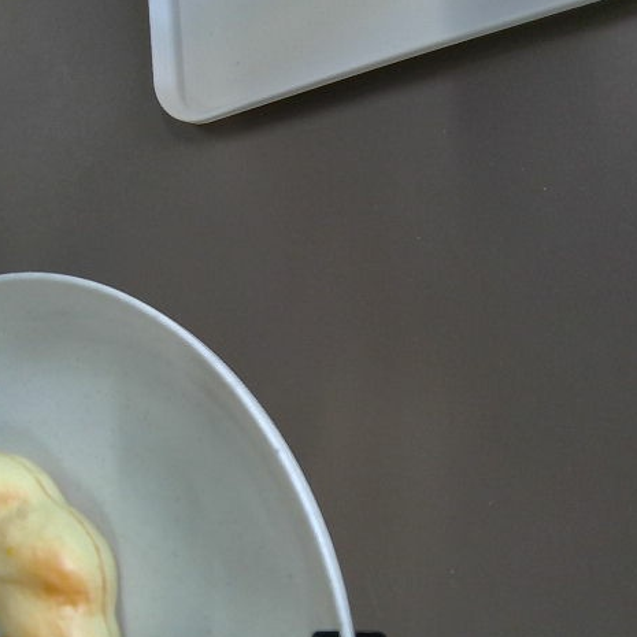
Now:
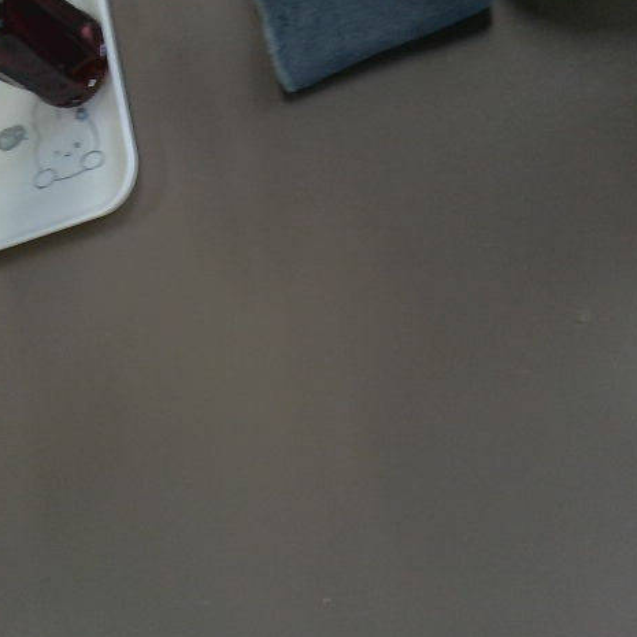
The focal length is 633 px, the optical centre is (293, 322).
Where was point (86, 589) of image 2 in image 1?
[448, 557]
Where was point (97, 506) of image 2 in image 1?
[488, 431]
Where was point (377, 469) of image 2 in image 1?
out of view
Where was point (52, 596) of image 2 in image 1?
[382, 562]
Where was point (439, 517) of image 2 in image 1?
out of view
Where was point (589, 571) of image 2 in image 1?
out of view
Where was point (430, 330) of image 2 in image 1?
out of view
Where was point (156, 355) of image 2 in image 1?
out of view
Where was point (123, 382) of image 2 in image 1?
[566, 247]
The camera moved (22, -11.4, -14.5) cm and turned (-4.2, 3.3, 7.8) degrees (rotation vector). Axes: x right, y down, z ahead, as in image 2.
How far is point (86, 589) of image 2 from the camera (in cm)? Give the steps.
In image 1: (448, 557)
Lens distortion: small
Corrected for the turn = (448, 557) rotated by (4.2, -3.3, -7.8) degrees = (433, 483)
Shift in x = 433 - 86 = 347 px
Pixels from centre = 433 - 293 = 140 px
Depth = (focal length * move right - pixels from centre * move ahead) / shift = (633 * 22 - 140 * (-14.5)) / 347 = (13926 - (-2030)) / 347 = 15956 / 347 = 46.0 cm
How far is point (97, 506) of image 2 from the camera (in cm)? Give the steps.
In image 1: (488, 431)
Lens distortion: small
Corrected for the turn = (488, 431) rotated by (4.2, -3.3, -7.8) degrees = (457, 358)
Shift in x = 457 - 97 = 360 px
Pixels from centre = 457 - 293 = 164 px
Depth = (focal length * move right - pixels from centre * move ahead) / shift = (633 * 22 - 164 * (-14.5)) / 360 = (13926 - (-2378)) / 360 = 16304 / 360 = 45.3 cm
